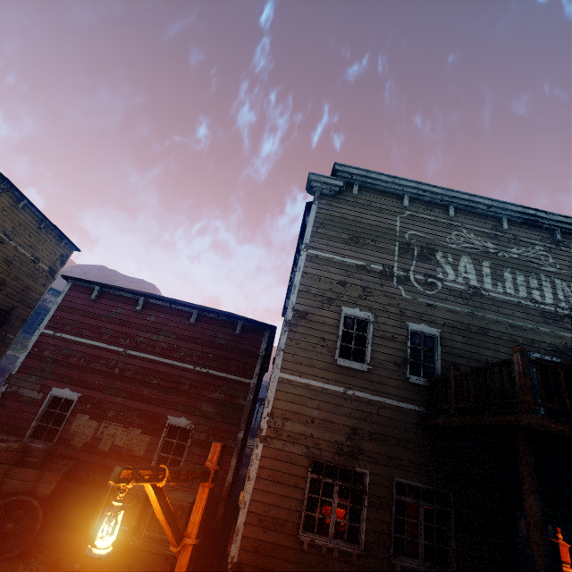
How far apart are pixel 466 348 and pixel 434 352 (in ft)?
3.17

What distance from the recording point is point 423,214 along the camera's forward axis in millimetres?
10445

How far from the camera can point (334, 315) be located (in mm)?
8422

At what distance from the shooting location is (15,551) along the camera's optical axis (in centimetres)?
627

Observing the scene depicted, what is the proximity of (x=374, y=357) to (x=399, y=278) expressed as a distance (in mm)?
2807

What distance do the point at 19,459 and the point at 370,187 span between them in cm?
1317

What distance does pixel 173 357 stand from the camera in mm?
10305

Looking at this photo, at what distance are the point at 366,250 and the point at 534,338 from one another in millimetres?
5614

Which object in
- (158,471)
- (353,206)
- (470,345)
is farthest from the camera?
(353,206)

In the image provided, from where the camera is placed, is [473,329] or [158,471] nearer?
[158,471]

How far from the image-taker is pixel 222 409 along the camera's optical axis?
9703 mm

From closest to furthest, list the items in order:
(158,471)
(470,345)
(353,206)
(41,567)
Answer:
(158,471) → (41,567) → (470,345) → (353,206)

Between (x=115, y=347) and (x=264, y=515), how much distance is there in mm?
7477

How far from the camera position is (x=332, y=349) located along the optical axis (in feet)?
26.1

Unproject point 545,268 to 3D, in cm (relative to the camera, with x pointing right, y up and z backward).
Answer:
(896, 60, -987)

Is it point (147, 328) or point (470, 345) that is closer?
point (470, 345)

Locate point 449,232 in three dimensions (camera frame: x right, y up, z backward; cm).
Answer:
(580, 189, -1016)

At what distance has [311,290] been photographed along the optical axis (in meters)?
8.71

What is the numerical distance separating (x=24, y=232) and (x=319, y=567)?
1897 cm

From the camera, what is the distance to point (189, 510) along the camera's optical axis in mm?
6836

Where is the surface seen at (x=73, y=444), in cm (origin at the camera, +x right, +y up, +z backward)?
(-661, -494, -891)

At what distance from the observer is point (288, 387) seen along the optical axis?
743 centimetres

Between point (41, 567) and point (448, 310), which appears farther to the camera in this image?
point (448, 310)
